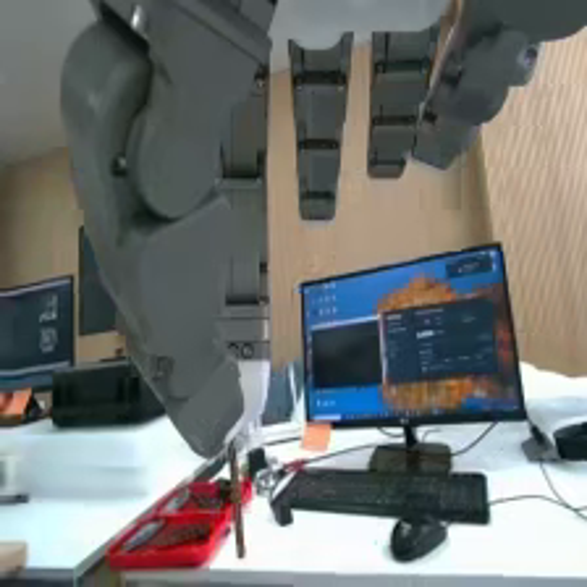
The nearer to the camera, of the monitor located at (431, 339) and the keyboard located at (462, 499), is the keyboard.
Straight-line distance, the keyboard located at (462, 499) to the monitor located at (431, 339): 30.7 centimetres.
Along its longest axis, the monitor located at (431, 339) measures 52.2 centimetres.
